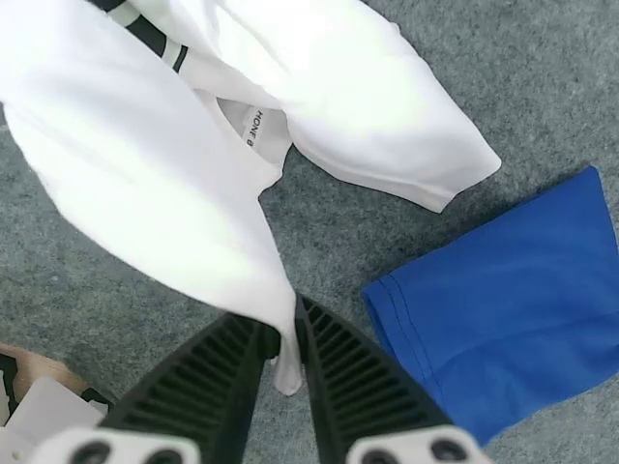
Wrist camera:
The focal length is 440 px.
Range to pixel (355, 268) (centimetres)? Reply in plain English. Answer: Pixel (355, 268) is at a depth of 26.6 centimetres.
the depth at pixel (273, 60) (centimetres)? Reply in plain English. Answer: Pixel (273, 60) has a depth from the camera of 18.8 centimetres.
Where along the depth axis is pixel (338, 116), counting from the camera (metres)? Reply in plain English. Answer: Pixel (338, 116) appears at a camera distance of 0.194 metres.
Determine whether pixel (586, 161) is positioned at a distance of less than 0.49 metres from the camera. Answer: yes
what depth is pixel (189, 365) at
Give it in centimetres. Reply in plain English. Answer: Along the camera's viewing axis, pixel (189, 365) is 9.7 centimetres out.
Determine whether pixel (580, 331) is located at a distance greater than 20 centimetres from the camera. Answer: yes
